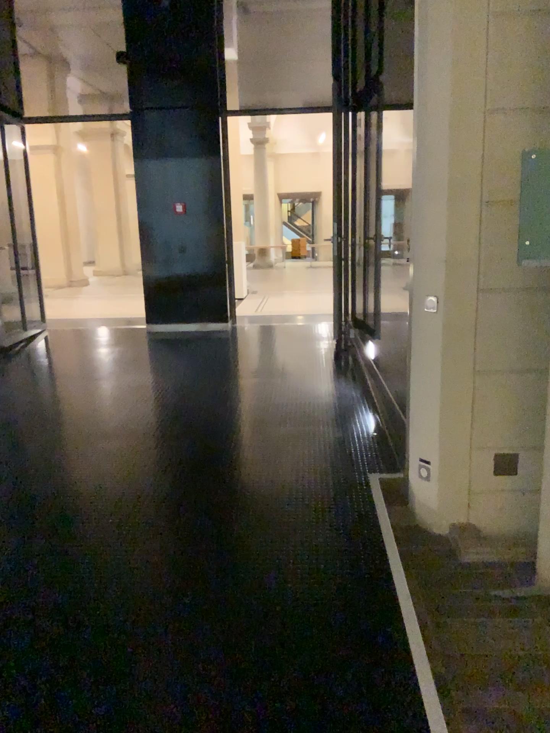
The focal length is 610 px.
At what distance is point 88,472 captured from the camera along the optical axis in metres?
3.62

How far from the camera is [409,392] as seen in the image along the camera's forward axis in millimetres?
3322

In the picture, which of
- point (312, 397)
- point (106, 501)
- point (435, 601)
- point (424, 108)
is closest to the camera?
point (435, 601)

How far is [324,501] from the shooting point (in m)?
3.24

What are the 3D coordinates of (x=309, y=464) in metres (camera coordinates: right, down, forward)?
(0.20, 0.60, 3.68)

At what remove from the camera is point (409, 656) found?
83.7 inches

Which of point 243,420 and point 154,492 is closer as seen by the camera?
point 154,492

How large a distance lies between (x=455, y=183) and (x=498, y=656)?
2.00 m

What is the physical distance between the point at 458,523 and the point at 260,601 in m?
1.24

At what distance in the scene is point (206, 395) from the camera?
16.2ft

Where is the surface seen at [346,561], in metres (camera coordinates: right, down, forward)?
(0.31, 0.87, 2.70)

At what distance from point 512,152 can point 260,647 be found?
2366 millimetres

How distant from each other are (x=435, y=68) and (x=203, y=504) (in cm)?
241

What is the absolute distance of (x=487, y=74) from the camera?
2.73 metres

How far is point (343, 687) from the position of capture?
200cm

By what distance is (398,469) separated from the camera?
11.7 feet

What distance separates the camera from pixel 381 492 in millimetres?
3344

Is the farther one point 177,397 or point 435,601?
point 177,397

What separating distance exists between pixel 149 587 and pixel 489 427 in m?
1.80

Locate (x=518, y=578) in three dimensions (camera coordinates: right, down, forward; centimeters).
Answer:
(107, 95, 272)

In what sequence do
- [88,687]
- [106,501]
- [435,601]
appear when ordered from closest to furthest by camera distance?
1. [88,687]
2. [435,601]
3. [106,501]

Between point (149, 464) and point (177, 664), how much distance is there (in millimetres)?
1711

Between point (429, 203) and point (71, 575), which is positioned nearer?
point (71, 575)
